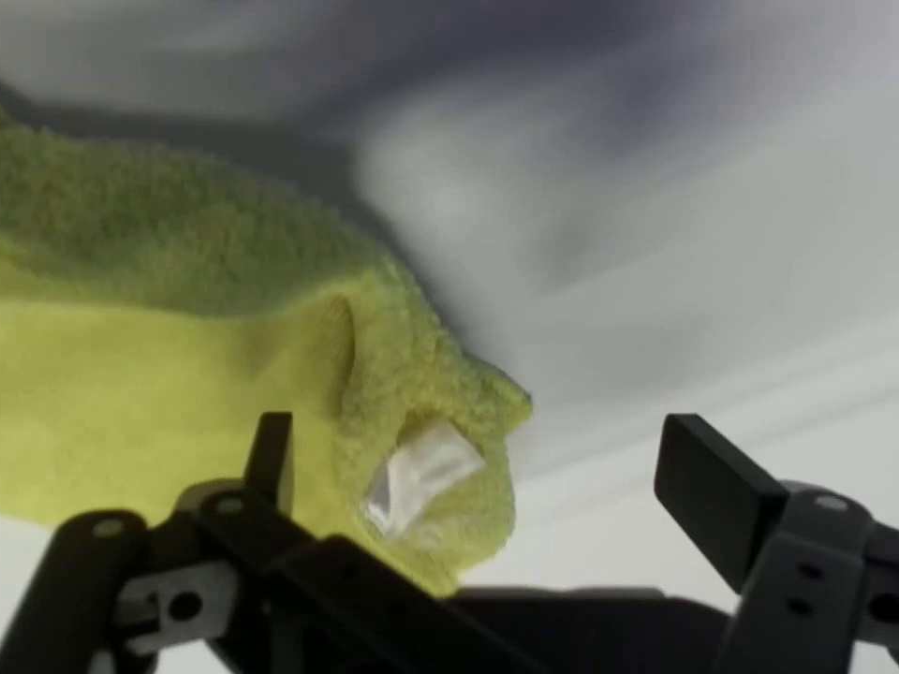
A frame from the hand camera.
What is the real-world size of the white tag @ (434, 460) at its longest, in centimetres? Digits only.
3.4

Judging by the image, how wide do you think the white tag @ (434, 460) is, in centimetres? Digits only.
1.6

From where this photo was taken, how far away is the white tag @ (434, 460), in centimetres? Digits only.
17.5

